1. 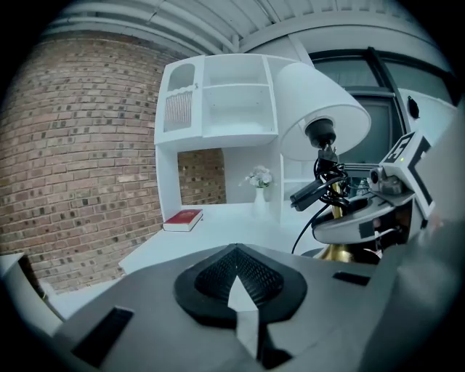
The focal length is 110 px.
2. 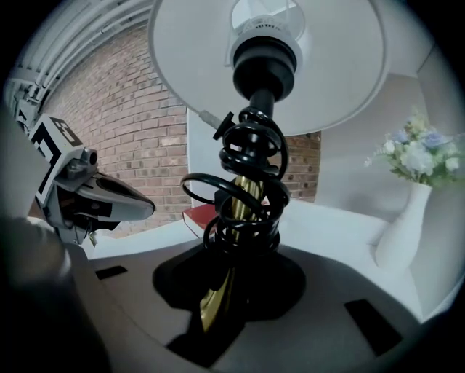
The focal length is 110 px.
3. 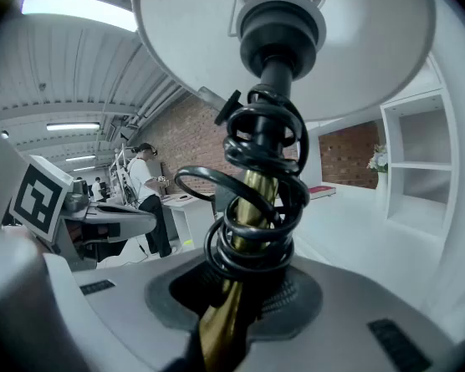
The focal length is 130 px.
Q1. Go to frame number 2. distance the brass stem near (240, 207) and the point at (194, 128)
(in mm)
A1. 360

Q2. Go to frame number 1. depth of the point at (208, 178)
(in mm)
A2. 1144

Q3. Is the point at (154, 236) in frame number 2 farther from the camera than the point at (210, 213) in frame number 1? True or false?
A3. False.

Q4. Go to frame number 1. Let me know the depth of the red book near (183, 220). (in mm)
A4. 602

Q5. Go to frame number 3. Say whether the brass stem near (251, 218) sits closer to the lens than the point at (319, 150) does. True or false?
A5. True.

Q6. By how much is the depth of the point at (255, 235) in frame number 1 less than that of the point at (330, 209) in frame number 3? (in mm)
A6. 114

